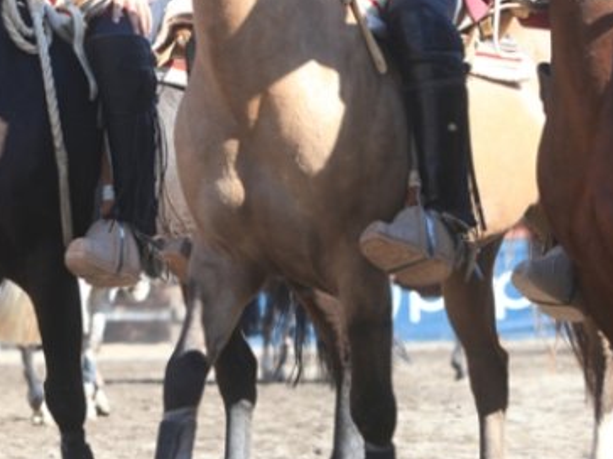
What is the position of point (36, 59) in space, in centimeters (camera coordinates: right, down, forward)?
(-104, -66, 801)

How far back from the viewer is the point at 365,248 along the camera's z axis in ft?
22.9

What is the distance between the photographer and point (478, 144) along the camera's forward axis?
8313 millimetres

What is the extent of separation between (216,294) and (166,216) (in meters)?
2.26

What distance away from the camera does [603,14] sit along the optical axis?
21.3 feet

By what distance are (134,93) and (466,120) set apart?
4.37 ft

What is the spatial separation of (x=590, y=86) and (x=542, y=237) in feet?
8.22

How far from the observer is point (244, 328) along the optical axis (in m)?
9.57

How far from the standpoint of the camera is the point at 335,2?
7.37 m

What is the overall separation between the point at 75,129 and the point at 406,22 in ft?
4.63

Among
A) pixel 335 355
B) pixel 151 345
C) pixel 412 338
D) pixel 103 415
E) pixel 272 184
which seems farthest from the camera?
pixel 151 345

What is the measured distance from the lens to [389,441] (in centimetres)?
717

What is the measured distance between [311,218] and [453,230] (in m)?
0.64

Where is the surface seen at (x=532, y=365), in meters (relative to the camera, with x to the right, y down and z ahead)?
(2.78, 1.67, 25.51)

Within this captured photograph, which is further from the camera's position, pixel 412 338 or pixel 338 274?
pixel 412 338

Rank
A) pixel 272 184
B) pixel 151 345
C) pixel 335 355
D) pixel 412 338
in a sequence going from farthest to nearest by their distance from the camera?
pixel 151 345 > pixel 412 338 > pixel 335 355 > pixel 272 184

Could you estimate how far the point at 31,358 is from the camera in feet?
51.3

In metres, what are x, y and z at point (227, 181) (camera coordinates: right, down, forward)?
(-0.27, -0.16, 7.06)

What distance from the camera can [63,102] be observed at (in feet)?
26.3

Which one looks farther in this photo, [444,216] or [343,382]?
[343,382]

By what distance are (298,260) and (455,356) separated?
1503 cm

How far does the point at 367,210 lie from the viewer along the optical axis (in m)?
7.15
